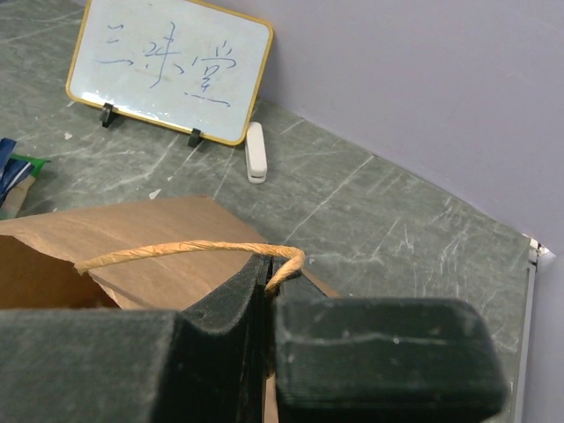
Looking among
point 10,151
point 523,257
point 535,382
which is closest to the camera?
point 10,151

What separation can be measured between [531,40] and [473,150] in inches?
7.25

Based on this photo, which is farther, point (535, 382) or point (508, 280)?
point (508, 280)

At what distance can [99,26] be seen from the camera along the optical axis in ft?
1.809

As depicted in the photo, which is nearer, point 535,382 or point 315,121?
point 535,382

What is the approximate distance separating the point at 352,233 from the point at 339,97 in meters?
0.239

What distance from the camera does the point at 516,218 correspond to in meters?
0.620

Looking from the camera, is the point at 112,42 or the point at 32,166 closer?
the point at 32,166

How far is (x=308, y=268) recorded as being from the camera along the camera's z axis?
519mm

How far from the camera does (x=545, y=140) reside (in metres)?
0.490

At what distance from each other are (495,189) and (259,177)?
1.339 ft

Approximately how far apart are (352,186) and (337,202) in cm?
4.7

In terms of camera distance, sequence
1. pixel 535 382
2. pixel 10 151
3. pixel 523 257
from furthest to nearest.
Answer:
pixel 523 257 → pixel 535 382 → pixel 10 151

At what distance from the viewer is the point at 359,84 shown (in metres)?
0.569

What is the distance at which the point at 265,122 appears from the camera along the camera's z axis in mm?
642

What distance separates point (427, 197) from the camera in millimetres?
628

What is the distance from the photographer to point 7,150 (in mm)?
441

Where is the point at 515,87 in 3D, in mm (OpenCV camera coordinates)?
(304, -162, 457)

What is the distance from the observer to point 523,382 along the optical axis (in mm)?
502

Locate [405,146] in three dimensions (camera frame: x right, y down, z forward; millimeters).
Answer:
(210, -111, 619)

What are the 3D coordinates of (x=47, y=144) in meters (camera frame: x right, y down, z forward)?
(-0.380, -0.101, 0.539)

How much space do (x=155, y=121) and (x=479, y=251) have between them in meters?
0.590

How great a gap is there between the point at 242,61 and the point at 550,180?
52.2 cm
